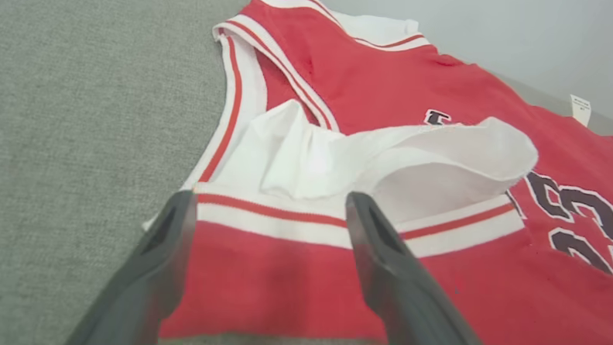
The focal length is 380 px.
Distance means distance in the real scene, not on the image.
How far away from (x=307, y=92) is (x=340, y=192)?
0.078m

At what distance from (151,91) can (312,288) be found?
0.393 ft

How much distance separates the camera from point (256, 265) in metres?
0.131

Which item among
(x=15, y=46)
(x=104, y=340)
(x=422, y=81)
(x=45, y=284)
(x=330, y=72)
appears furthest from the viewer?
(x=422, y=81)

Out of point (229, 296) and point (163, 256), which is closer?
point (163, 256)

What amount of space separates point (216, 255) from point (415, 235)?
0.096 metres

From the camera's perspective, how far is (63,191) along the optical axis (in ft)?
0.416

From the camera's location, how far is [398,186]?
16.8 centimetres

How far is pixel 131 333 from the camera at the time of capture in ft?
0.209

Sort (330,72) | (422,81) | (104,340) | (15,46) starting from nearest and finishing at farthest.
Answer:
(104,340) → (15,46) → (330,72) → (422,81)

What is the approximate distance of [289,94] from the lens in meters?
0.214

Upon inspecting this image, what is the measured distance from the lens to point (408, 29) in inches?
13.84

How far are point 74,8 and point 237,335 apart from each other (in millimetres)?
197

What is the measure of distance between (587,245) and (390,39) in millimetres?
208

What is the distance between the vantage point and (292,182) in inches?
6.19

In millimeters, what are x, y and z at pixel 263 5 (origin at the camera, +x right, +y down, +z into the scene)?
(-30, -117, 266)

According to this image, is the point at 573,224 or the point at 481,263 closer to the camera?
the point at 481,263

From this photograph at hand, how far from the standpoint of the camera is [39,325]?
10.0cm

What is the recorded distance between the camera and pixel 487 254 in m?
0.189

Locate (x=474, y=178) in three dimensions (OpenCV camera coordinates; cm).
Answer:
(6.8, 0.3, 16.3)

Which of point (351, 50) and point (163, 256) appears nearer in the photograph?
point (163, 256)

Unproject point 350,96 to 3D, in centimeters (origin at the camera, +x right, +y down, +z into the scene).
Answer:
(2.7, -4.8, 24.5)
